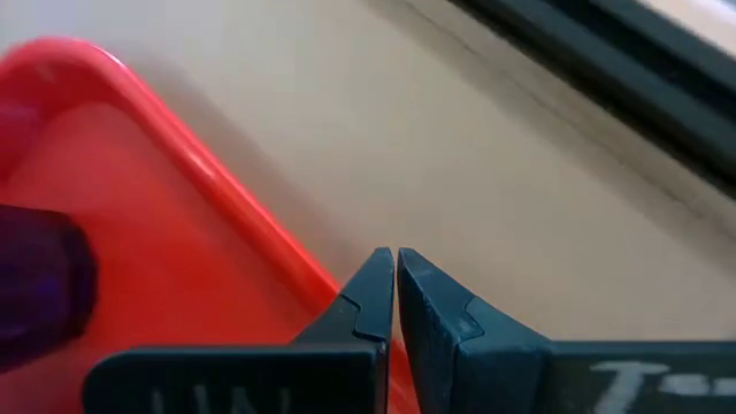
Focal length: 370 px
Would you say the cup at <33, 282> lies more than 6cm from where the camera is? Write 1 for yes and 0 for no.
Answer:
1
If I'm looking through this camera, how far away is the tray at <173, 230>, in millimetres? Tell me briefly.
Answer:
The tray at <173, 230> has a depth from the camera of 148mm.
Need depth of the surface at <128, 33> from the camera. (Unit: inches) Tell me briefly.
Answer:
The surface at <128, 33> lies at roughly 6.9in from the camera.
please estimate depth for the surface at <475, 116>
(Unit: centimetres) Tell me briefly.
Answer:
The z-distance from the camera to the surface at <475, 116> is 12.9cm.
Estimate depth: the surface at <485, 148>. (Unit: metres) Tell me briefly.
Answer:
The surface at <485, 148> is at a depth of 0.127m.
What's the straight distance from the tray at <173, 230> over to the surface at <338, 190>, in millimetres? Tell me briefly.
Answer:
The real-world distance between the tray at <173, 230> and the surface at <338, 190> is approximately 69mm.
